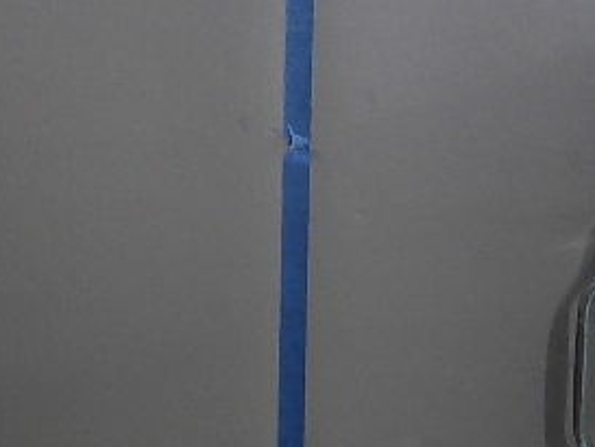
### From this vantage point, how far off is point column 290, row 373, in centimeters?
37.5

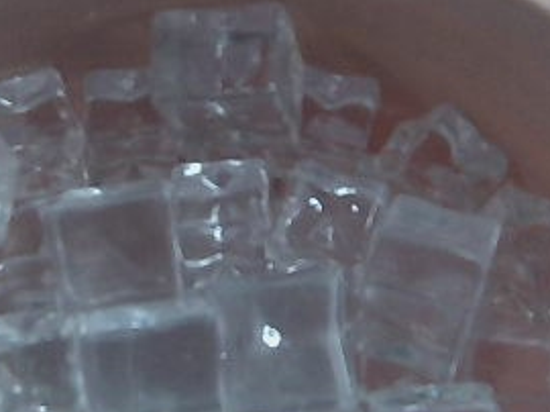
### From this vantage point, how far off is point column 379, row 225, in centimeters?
17.6

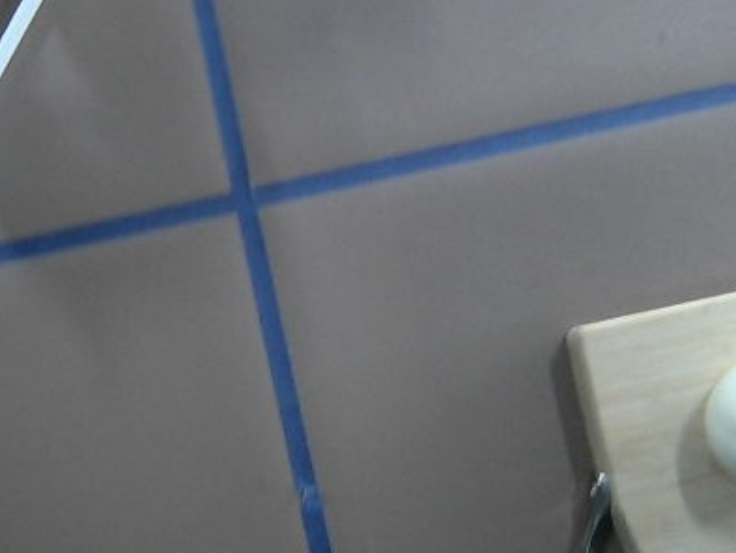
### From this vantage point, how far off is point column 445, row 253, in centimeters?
40.4

